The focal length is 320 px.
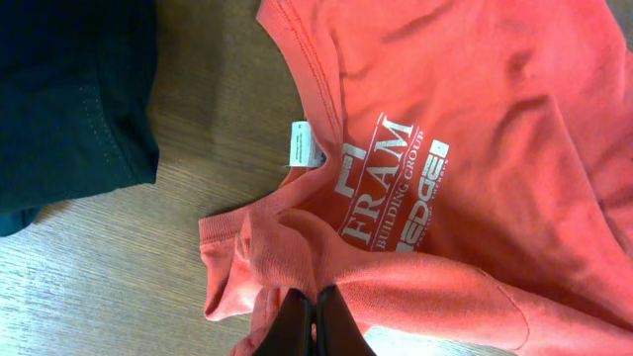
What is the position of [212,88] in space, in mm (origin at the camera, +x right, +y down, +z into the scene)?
(-76, -65, 231)

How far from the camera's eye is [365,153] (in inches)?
9.69

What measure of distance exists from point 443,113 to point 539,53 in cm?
9.5

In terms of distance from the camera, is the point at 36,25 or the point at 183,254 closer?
the point at 36,25

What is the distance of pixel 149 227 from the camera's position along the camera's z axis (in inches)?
9.18

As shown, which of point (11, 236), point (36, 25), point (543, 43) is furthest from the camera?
point (543, 43)

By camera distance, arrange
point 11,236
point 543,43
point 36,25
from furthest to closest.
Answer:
1. point 543,43
2. point 11,236
3. point 36,25

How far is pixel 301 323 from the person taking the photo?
2.59 inches

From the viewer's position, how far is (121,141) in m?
0.18

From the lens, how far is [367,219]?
0.25m

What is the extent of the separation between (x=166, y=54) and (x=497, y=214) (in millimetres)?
283

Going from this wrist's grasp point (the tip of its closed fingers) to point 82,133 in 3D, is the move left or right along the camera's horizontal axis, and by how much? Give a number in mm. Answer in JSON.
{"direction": "left", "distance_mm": 126}

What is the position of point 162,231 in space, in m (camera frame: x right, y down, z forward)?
(-0.114, 0.039, 0.235)

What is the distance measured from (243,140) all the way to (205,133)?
28mm

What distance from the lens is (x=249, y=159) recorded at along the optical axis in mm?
239

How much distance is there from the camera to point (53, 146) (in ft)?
0.56

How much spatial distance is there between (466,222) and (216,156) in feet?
0.67

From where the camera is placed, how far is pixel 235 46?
0.23m

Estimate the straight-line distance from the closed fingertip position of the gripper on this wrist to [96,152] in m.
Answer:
0.15

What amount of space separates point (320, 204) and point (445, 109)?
12.5 cm

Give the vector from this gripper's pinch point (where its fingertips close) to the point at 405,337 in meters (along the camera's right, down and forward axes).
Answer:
(0.074, 0.099, 0.172)

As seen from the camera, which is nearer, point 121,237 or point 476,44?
point 121,237

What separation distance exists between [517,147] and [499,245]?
0.08 meters

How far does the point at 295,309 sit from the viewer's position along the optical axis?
0.236ft

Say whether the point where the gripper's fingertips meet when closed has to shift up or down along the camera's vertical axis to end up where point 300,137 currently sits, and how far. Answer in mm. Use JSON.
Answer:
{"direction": "up", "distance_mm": 64}

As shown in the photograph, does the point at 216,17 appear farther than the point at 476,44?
No

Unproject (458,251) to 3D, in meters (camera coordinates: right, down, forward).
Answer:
(0.115, 0.060, 0.263)
